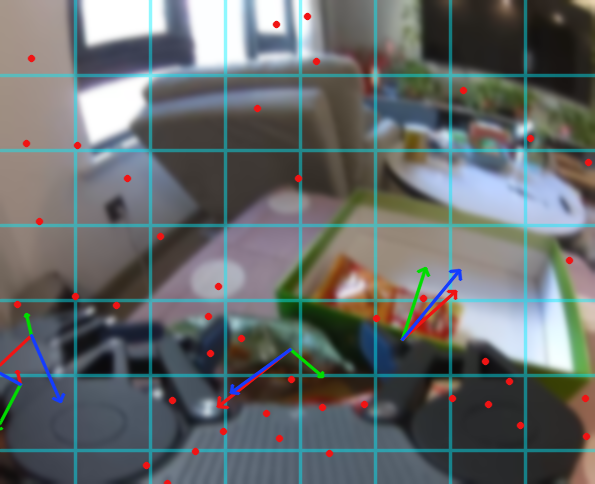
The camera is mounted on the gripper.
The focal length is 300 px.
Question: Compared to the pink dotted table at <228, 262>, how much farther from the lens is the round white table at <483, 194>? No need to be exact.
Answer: That's about 13 in.

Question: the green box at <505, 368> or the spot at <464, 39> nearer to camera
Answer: Pretty sure it's the green box at <505, 368>.

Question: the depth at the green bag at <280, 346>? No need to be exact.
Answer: Somewhere near 7 in.

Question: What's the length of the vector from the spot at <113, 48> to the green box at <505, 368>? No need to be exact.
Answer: It's about 52 in.

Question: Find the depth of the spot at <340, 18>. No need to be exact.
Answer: Roughly 77 in from the viewpoint.

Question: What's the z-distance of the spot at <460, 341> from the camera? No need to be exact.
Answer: Depth: 10 in.

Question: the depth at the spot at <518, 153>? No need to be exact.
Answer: I'd say 36 in.

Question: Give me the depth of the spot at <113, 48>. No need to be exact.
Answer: The depth is 31 in.

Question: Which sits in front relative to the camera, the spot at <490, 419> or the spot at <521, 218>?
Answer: the spot at <490, 419>

